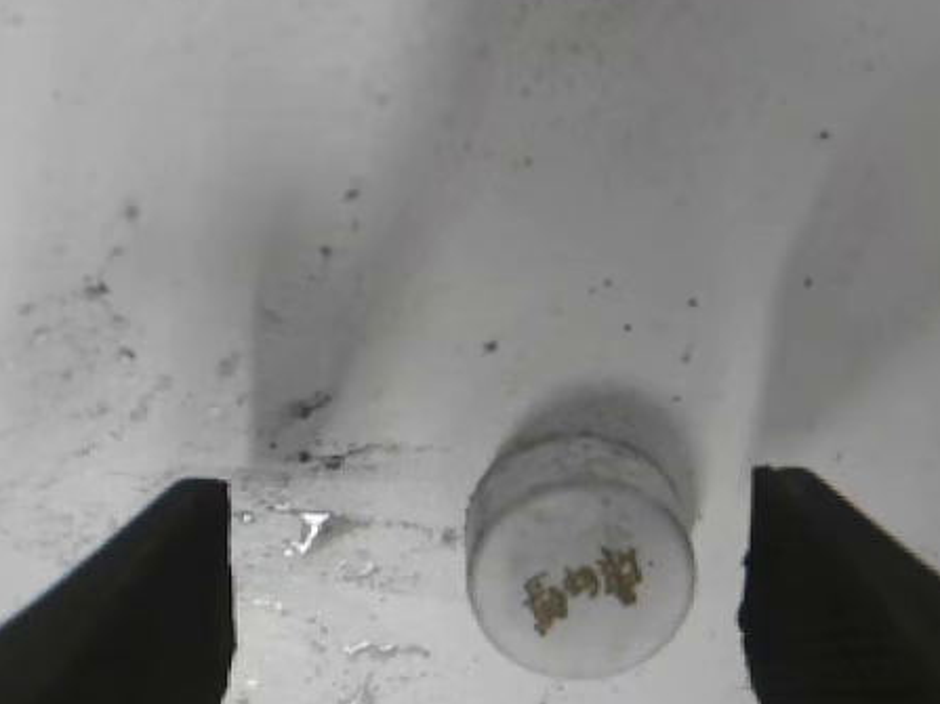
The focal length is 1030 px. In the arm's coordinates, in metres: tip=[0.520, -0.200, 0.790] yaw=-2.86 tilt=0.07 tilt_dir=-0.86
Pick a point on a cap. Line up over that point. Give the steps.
Cap: at (581, 557)
Where the gripper would land: (496, 536)
Offset right in the picture: about 0.010 m
Offset up in the picture: about -0.003 m
Picture right, in the arm's axes = (cos(yaw), sin(yaw)) = (cos(-2.86), sin(-2.86)) = (-0.961, -0.278)
Picture up, in the arm's axes = (-sin(yaw), cos(yaw)) = (0.278, -0.961)
Move = offset right * picture right + offset up * picture up = 0.010 * (-0.961, -0.278) + (-0.003) * (0.278, -0.961) = (-0.010, 0.000) m
New position = tip + move = (0.520, -0.200) + (-0.010, 0.000) = (0.510, -0.200) m
Length of the move = sqrt((-0.010)^2 + 0.000^2) = 0.010 m
Lined up already (within 0.02 m)? 0.010 < 0.02, so yes
